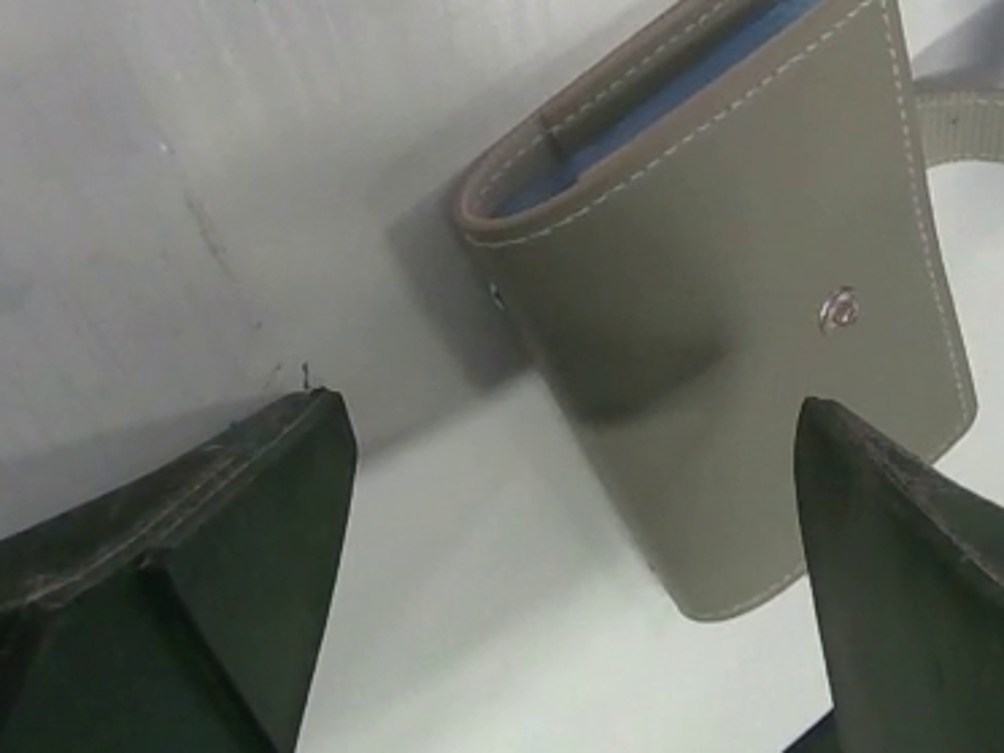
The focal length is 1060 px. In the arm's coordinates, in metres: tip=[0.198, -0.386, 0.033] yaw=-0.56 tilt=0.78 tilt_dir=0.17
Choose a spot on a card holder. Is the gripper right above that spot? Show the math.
Card holder: at (700, 236)
Going straight down, the gripper lands at: (492, 361)
Error right in the image ≈ 0.022 m
Error up in the image ≈ 0.023 m
Image right, in the arm's axes = (cos(yaw), sin(yaw)) = (cos(-0.56), sin(-0.56)) = (0.847, -0.531)
Image up, in the arm's axes = (-sin(yaw), cos(yaw)) = (0.531, 0.847)
Move = error right · image right + error up · image up = 0.022 · (0.847, -0.531) + 0.023 · (0.531, 0.847) = (0.031, 0.008) m
Target = tip + move = (0.198, -0.386) + (0.031, 0.008) = (0.229, -0.378) m
Length of the move = √(0.031² + 0.008²) = 0.032 m
Lined up (within 0.02 m)? 0.032 ≥ 0.02, so no
